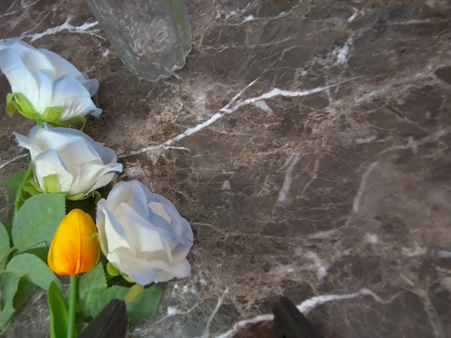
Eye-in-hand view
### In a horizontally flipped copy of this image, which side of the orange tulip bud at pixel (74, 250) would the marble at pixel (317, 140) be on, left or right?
left

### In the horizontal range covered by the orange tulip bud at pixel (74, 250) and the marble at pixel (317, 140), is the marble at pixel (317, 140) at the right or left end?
right

